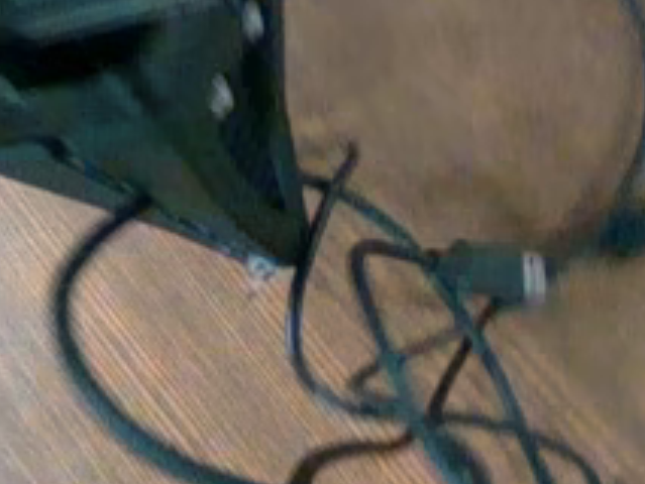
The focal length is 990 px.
Question: What depth does the camera see the point at [37, 92] at? [metres] Digits only.
Answer: 0.164

Question: what is distance between the point at [313, 403] and the point at [607, 95]
[metres] Digits only.
Answer: 0.137

Question: how far is it the point at [107, 337] to the point at [37, 92]
[metres] Digits only.
Answer: 0.164

Question: please estimate depth for the point at [313, 403]
[metres] Digits only.
Answer: 0.307

